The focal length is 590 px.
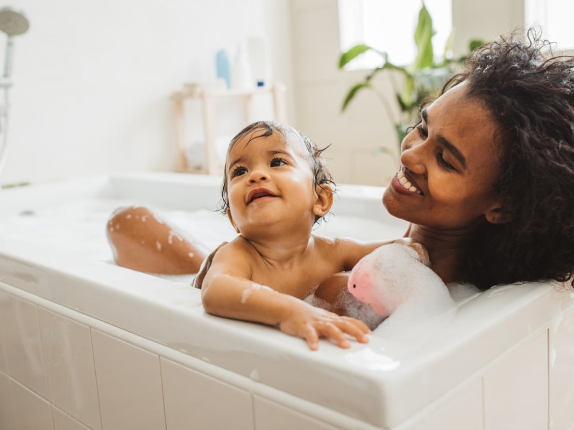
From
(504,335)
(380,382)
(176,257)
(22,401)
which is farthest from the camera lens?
(176,257)

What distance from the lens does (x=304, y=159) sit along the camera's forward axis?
1.00 m

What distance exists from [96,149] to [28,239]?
3.57 feet

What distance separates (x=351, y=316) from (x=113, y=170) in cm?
229

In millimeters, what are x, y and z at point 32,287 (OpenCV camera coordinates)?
(-466, 132, 1088)

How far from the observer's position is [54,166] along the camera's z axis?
2.72 meters

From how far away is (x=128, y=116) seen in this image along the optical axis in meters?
2.98

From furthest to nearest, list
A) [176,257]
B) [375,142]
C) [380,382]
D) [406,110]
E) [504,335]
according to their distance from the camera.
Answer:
[375,142], [406,110], [176,257], [504,335], [380,382]

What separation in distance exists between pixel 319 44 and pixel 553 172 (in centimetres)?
314

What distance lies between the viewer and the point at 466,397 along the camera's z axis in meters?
0.66

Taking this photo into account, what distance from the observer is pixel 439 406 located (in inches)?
24.4

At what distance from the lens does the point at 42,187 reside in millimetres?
2303

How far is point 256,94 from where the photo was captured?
3.39m

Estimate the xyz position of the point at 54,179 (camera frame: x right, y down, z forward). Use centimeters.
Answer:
(-107, -16, 272)

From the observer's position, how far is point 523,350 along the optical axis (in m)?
0.77

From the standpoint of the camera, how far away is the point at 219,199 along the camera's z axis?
201cm

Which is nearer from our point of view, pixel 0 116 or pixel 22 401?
pixel 22 401

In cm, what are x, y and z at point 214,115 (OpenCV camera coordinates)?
(-38, -52, 308)

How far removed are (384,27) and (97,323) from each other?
3.25m

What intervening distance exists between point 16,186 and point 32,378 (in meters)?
1.48

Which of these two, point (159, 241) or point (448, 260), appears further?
point (159, 241)

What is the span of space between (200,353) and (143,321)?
0.42 feet

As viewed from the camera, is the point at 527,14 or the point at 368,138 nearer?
the point at 527,14
